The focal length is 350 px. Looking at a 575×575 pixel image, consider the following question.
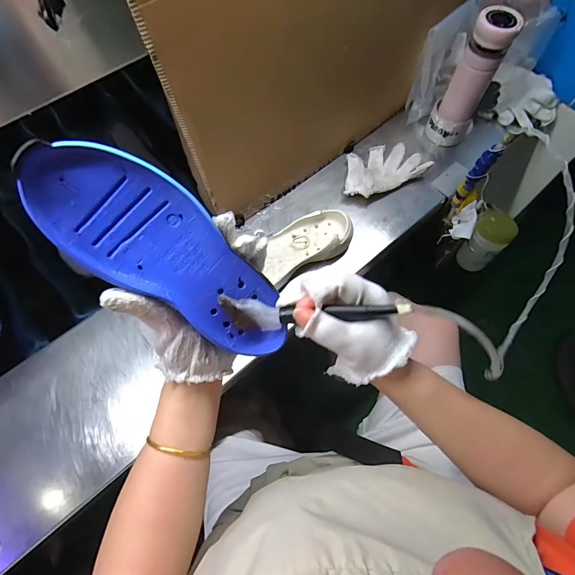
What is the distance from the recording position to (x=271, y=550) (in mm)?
210

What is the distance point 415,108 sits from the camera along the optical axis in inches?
28.42

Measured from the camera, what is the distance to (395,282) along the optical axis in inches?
52.69

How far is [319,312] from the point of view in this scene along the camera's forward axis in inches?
11.26

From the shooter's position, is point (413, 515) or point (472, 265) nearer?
point (413, 515)

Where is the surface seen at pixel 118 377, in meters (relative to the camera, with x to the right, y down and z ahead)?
(-0.264, 0.140, 0.560)

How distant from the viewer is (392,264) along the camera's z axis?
1.267 meters

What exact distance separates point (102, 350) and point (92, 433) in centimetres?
12.4

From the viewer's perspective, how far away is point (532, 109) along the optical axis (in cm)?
76.5

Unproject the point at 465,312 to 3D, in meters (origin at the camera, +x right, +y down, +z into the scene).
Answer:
(0.721, 0.098, 1.389)

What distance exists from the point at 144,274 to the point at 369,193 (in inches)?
19.10

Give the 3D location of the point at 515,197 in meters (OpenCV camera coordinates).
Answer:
(0.674, -0.266, 1.006)

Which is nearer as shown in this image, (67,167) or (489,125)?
(67,167)

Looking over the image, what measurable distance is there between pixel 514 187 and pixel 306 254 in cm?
80.2

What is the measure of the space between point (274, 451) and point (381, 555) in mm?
450

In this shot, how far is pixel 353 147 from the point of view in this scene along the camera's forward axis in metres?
0.734

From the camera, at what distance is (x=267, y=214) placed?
674 millimetres

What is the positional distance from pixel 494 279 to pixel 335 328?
1.097m

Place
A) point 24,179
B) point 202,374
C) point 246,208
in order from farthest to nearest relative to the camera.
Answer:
point 246,208 → point 202,374 → point 24,179

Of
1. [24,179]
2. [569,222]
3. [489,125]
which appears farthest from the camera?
[489,125]

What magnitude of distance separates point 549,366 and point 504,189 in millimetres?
733

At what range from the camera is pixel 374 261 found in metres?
0.643
